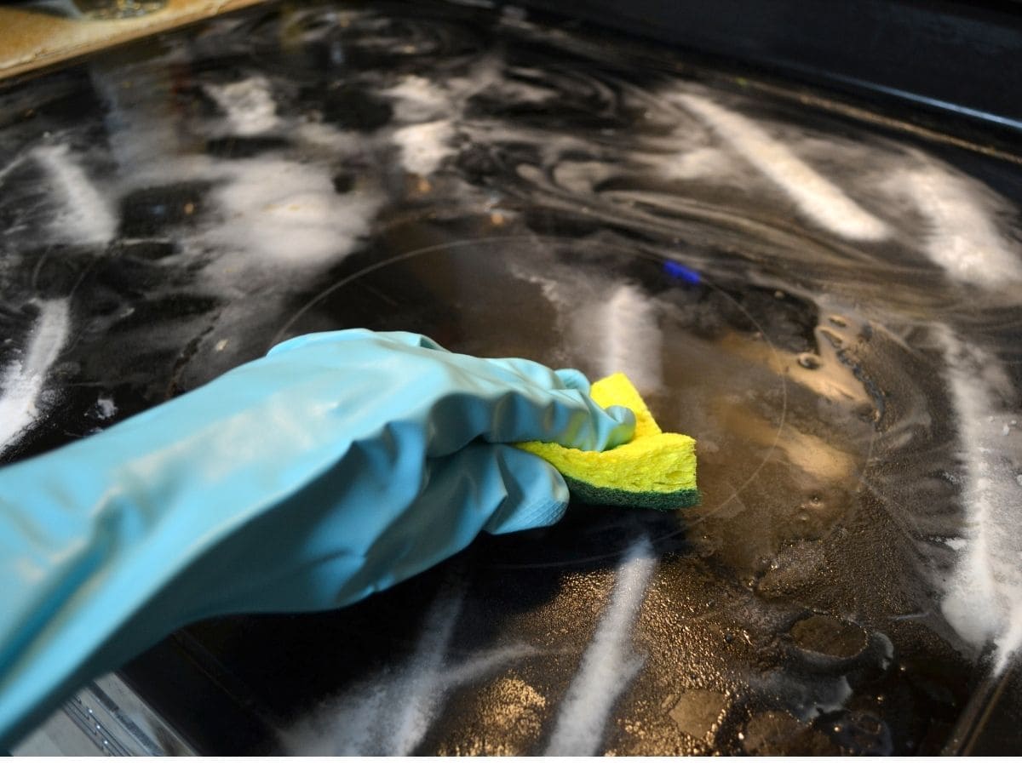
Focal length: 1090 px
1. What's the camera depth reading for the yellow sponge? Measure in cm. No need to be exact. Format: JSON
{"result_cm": 45}
